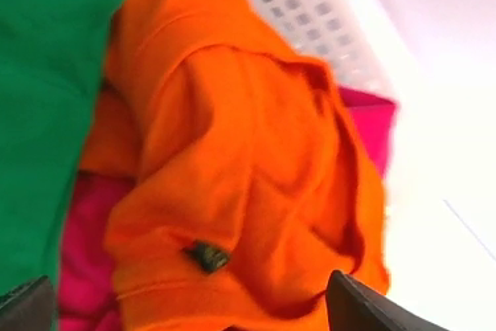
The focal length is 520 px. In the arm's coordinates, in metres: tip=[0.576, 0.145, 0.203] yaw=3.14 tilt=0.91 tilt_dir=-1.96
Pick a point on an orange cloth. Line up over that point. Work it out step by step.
Orange cloth: at (230, 129)
Going straight down, the gripper lands at: (165, 279)
Error right in the image ≈ 0.027 m
Error up in the image ≈ 0.049 m
Image right, in the arm's axes = (cos(yaw), sin(yaw)) = (cos(3.14), sin(3.14)) = (-1.000, 0.002)
Image up, in the arm's axes = (-sin(yaw), cos(yaw)) = (-0.002, -1.000)
Move = error right × image right + error up × image up = 0.027 × (-1.000, 0.002) + 0.049 × (-0.002, -1.000) = (-0.027, -0.049) m
Goal = tip + move = (0.576, 0.145) + (-0.027, -0.049) = (0.549, 0.096) m
Distance to move = √((-0.027)² + (-0.049)²) = 0.056 m
Already lined up (within 0.02 m)? 0.056 ≥ 0.02, so no
